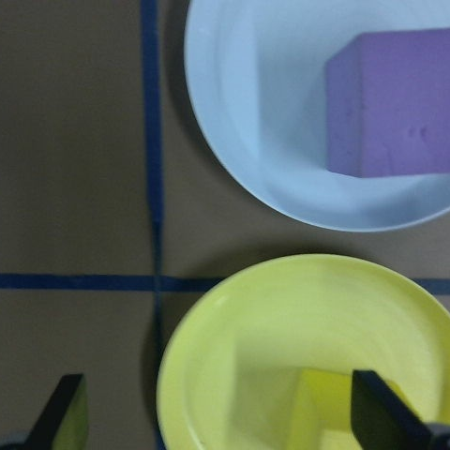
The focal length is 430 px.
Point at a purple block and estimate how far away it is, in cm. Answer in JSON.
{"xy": [407, 102], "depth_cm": 18.5}
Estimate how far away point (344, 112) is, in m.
0.214
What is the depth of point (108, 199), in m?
0.266
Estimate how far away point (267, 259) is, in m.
0.263
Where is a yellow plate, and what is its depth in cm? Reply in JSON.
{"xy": [257, 318], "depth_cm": 26.5}
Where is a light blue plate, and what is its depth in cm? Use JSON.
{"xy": [257, 122], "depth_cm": 24.9}
